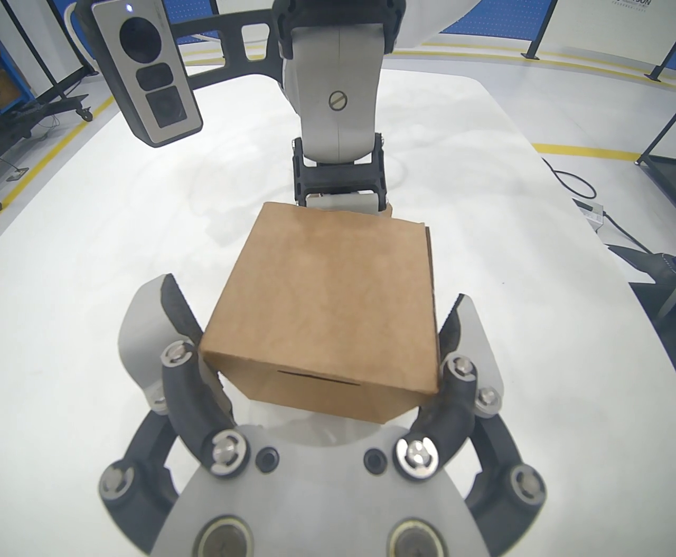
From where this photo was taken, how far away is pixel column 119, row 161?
11.4 inches.
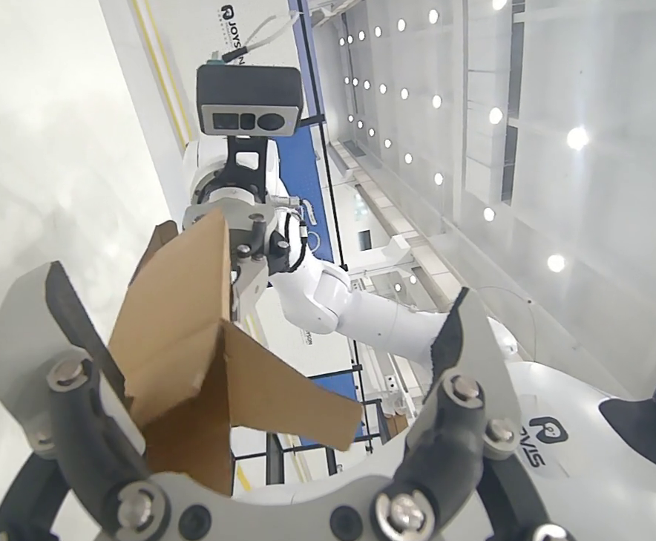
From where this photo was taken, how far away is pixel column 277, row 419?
5.8 inches.
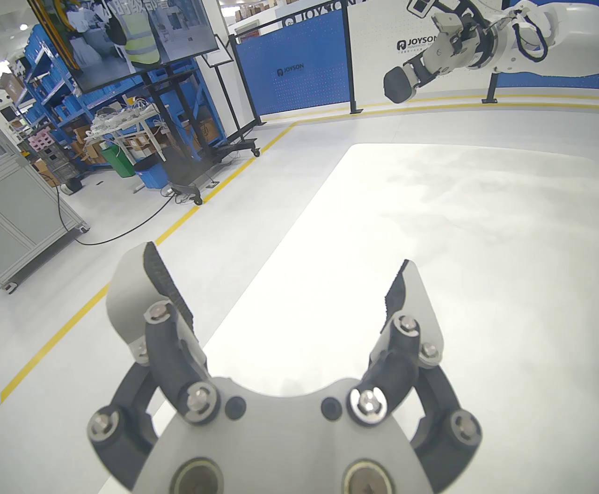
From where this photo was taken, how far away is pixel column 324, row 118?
118.4 inches.
